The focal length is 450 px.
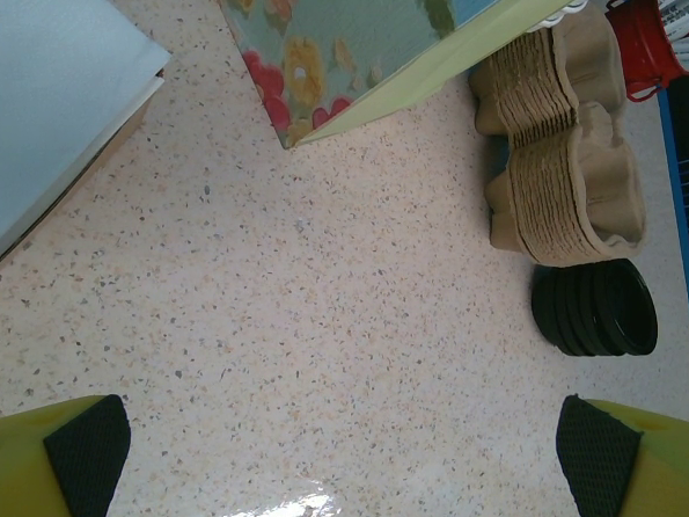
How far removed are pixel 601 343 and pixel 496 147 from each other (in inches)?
7.89

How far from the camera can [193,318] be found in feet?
0.817

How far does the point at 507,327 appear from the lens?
408 mm

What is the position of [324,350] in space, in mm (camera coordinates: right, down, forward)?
(-13, 60, 295)

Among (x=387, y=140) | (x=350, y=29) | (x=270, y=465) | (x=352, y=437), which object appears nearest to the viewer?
(x=350, y=29)

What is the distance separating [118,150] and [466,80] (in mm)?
322

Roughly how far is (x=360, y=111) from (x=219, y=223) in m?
0.107

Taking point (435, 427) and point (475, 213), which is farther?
point (475, 213)

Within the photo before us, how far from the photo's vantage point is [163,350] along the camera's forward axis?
23.8cm

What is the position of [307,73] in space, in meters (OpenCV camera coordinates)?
(-0.021, -0.106, 0.256)

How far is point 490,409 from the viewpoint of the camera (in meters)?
0.378

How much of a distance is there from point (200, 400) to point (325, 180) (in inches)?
6.43

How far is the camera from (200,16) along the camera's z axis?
27.8cm

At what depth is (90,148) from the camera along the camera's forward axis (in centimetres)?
17.6

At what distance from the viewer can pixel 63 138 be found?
0.555ft

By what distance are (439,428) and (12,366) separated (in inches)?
10.85

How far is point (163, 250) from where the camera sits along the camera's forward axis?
24.5cm

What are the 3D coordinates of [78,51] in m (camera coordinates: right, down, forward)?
(-0.107, -0.083, 0.176)

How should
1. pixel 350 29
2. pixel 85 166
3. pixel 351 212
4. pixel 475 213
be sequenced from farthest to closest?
1. pixel 475 213
2. pixel 351 212
3. pixel 350 29
4. pixel 85 166

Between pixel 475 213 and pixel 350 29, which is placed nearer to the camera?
pixel 350 29

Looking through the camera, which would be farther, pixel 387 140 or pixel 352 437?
pixel 387 140

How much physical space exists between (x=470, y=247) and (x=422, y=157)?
0.089 meters

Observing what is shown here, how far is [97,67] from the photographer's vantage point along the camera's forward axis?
0.179m
